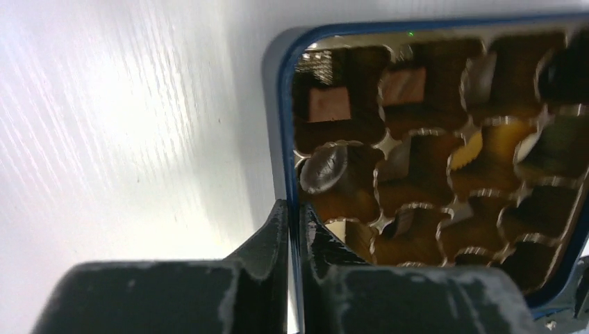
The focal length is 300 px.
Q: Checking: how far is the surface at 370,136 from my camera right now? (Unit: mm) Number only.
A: 153
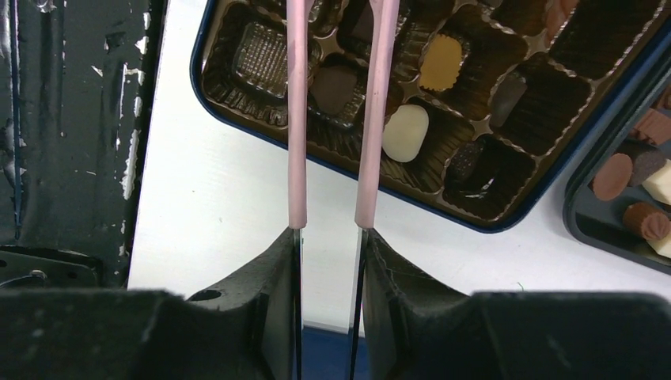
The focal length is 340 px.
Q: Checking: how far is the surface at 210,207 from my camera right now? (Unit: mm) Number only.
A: 227
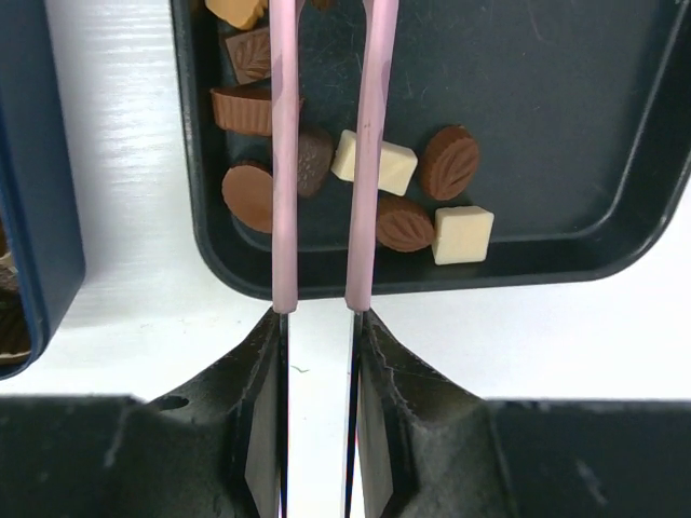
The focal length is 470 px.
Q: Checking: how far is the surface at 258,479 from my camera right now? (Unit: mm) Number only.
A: 79
